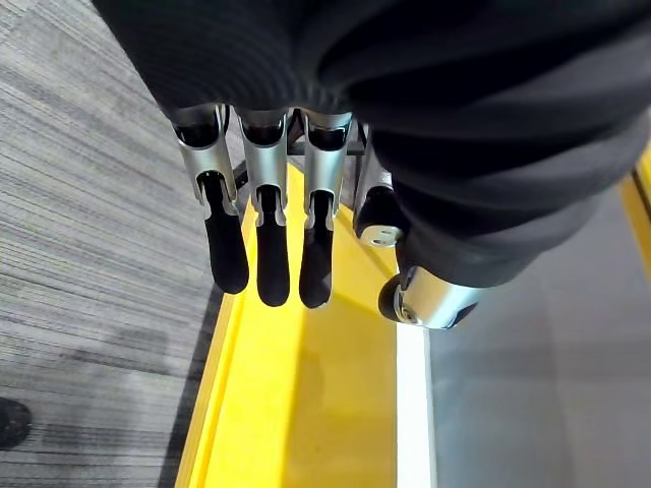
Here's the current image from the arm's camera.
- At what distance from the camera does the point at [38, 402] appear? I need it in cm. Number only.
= 44.7
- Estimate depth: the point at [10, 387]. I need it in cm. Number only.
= 42.9
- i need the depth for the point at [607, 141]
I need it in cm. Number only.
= 4.9
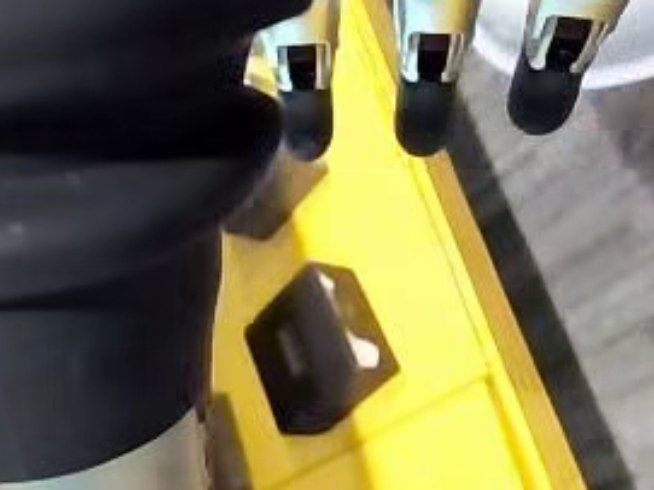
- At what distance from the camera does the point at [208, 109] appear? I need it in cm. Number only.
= 6.4
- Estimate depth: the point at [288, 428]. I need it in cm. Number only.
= 64.0
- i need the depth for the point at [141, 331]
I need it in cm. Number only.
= 6.9
